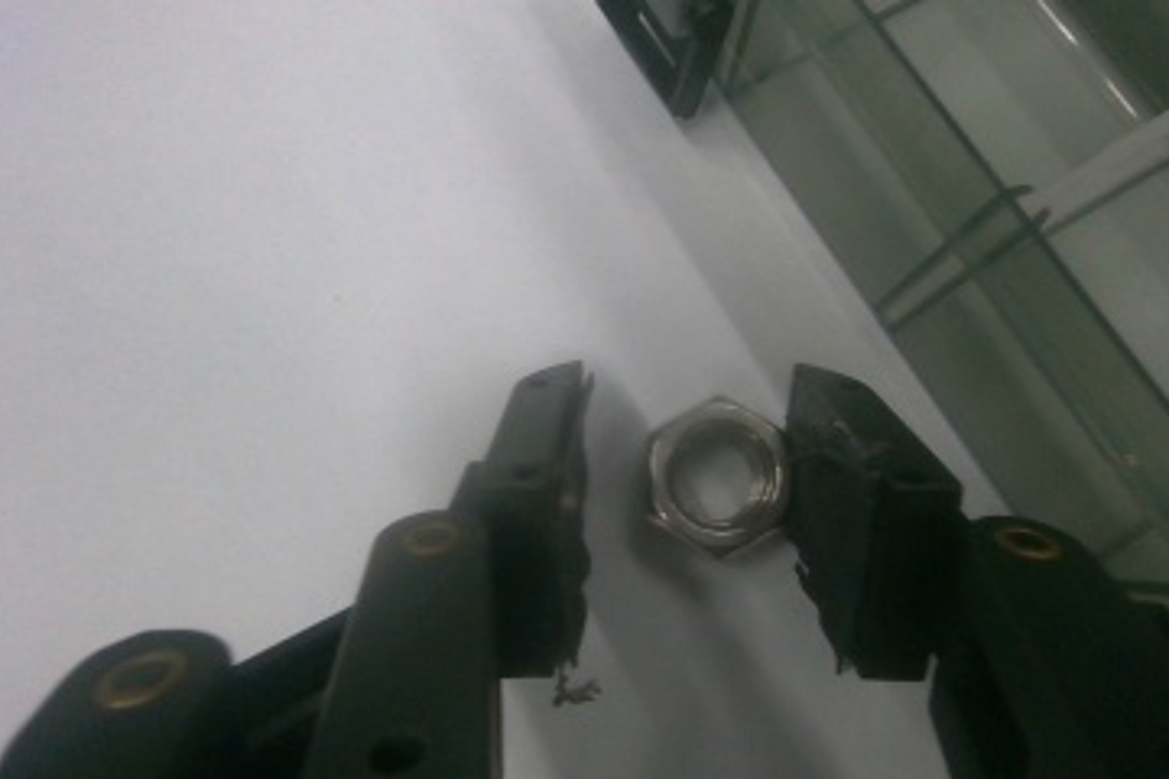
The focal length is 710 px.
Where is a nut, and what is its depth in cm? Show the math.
Pixel: (719, 462)
Edge pixels: (719, 400), (719, 556)
Apparent size = 556 - 400 = 156 px
Physical size ≈ 2.3 cm
Depth = focal length · physical size / apparent size = 710 · 2.3 / 156 = 10.5 cm
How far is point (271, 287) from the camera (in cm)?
11.6
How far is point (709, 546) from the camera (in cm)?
10.4
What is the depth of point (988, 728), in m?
0.062
